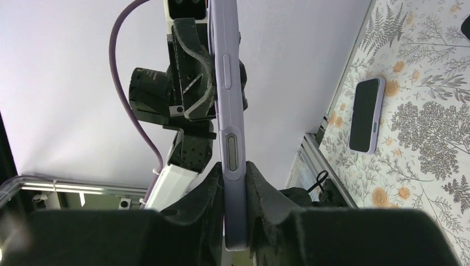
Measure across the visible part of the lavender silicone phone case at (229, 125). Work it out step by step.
Actual size ≈ 1.2 cm
Edge pixels: (218, 126), (243, 124)
Size in pixels = √((243 − 218)² + (126 − 124)²) = 25 px
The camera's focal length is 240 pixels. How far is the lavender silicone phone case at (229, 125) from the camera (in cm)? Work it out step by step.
Depth = focal length × actual size ÷ size in pixels = 240 × 1.2 ÷ 25 = 11.5 cm
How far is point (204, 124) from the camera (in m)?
0.34
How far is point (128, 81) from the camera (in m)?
0.66
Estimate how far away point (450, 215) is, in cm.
31.1
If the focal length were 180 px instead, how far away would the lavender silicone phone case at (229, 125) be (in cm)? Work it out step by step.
Depth = focal length × actual size ÷ size in pixels = 180 × 1.2 ÷ 25 = 8.6 cm
